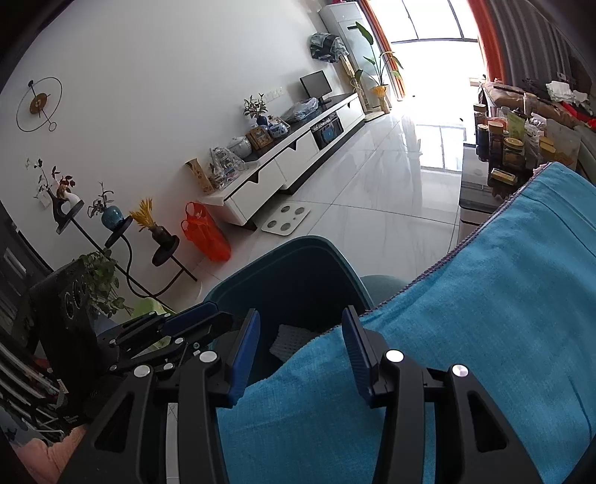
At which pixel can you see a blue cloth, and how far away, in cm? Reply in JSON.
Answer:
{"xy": [484, 317], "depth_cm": 9.4}

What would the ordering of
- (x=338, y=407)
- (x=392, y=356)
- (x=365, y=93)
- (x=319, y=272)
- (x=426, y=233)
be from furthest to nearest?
1. (x=365, y=93)
2. (x=426, y=233)
3. (x=319, y=272)
4. (x=338, y=407)
5. (x=392, y=356)

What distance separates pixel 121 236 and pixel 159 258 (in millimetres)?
295

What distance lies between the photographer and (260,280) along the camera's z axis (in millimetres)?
293

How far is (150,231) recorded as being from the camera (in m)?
1.295

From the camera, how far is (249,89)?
154.4 cm

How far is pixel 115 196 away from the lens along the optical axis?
3.569ft

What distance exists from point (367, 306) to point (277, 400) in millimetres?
115

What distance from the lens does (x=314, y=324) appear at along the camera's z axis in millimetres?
339

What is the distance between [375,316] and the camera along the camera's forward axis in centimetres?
13.4

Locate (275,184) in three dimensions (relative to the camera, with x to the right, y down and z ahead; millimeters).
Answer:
(-177, -542, 1616)

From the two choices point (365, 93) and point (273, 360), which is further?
point (365, 93)

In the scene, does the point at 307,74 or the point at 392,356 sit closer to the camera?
the point at 392,356

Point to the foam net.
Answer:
(289,341)

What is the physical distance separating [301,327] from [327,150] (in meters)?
1.912

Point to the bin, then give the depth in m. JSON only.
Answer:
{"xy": [298, 268], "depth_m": 0.290}

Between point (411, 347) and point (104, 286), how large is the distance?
4.725 ft

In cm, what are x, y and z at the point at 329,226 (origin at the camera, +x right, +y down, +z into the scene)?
(17.7, -18.2, 132.5)

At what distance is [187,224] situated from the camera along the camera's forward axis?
1387 millimetres

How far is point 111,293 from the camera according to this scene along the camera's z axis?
1.094 metres
